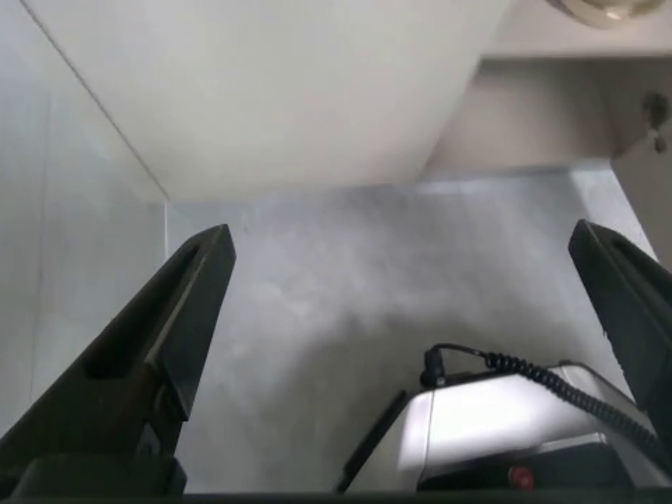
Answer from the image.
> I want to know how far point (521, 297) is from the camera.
About 33.6 inches
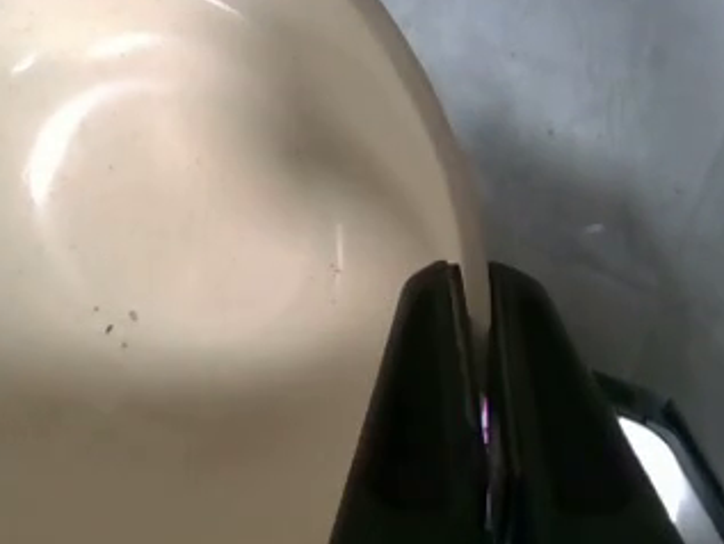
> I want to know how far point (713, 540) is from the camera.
About 16.2 inches
